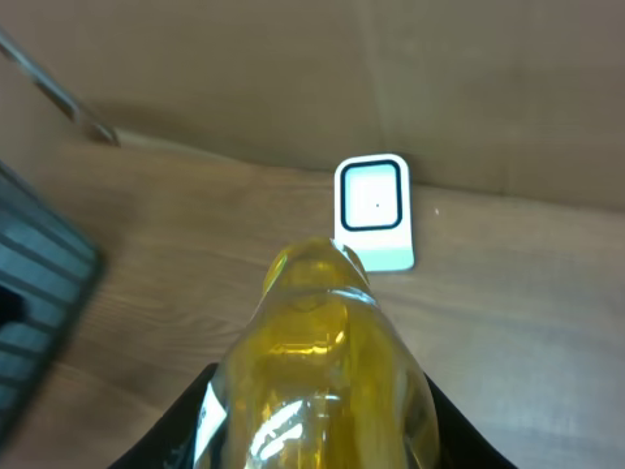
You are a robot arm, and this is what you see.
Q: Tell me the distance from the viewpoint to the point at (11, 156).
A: 899 mm
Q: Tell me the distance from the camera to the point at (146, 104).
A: 712 mm
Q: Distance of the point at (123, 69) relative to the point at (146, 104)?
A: 72 mm
